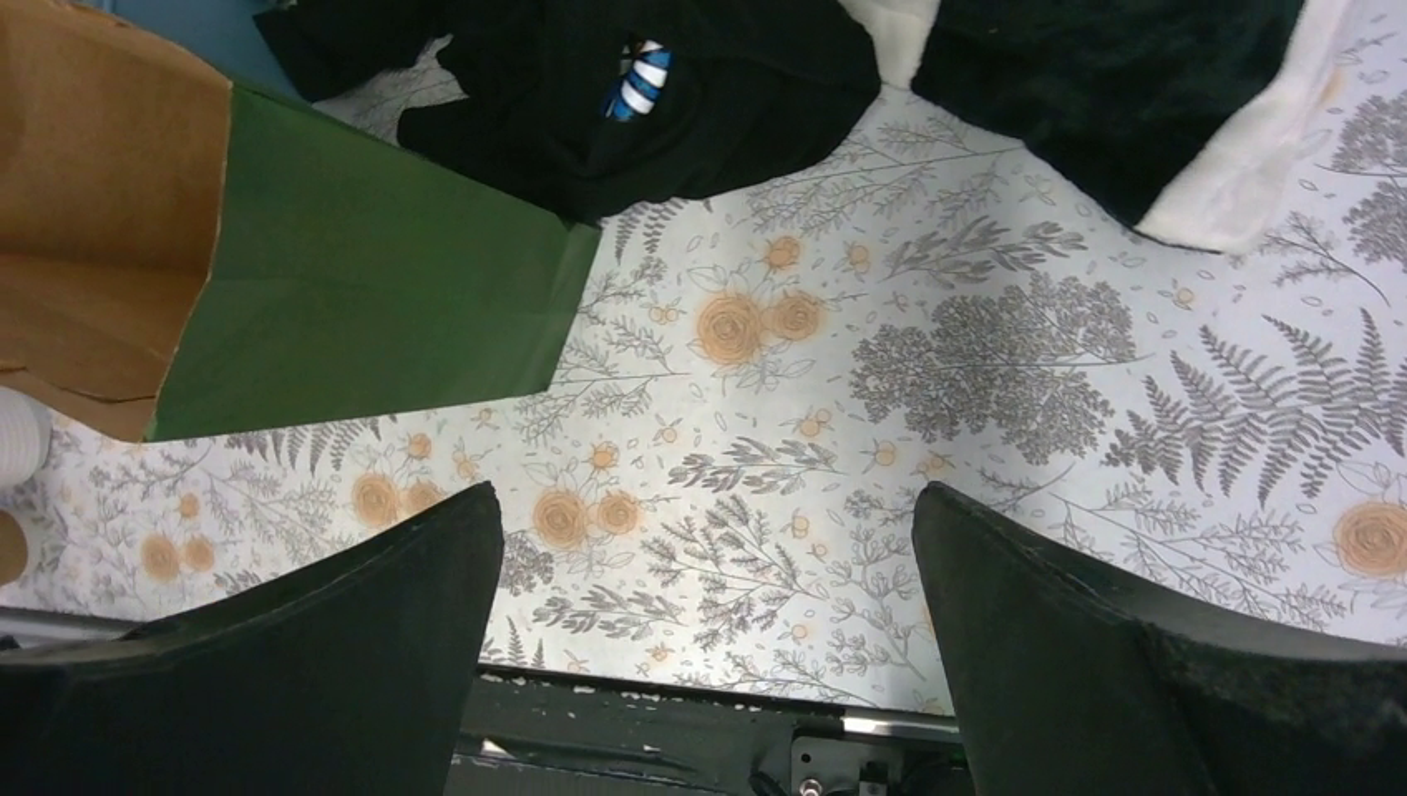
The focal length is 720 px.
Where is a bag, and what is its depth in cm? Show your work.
Location: (266, 277)
Edge pixels: (166, 438), (310, 110)
Size in the image = sqrt((310 - 166)**2 + (438 - 110)**2) = 358 px
Physical size ~ 11.1 cm
Distance = focal length * physical size / size in the image = 720 * 11.1 / 358 = 22.3 cm
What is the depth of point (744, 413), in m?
0.448
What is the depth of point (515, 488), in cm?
49.1
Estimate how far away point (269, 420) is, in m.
0.257
